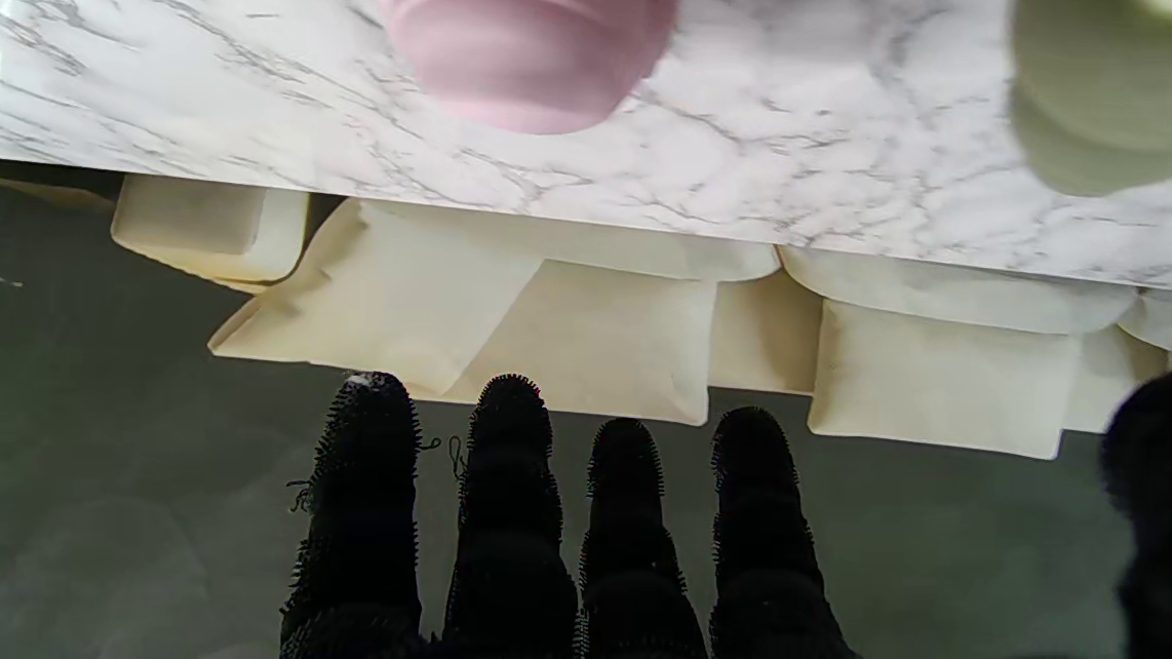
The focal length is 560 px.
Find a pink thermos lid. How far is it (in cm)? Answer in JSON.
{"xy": [529, 3], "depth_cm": 11.9}
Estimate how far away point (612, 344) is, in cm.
55.7
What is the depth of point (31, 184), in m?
0.44
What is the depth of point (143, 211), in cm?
43.8
